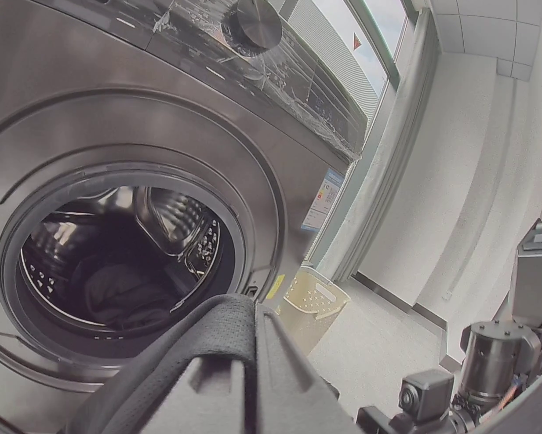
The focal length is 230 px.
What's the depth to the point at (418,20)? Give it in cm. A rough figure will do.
It's roughly 153 cm from the lens.
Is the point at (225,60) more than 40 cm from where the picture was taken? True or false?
False
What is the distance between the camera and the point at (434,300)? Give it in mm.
The point at (434,300) sits about 2065 mm away.
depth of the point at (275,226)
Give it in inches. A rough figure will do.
Maybe 14 in.
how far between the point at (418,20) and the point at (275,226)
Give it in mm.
approx 2672 mm
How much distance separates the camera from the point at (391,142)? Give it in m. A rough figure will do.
1.77 m.
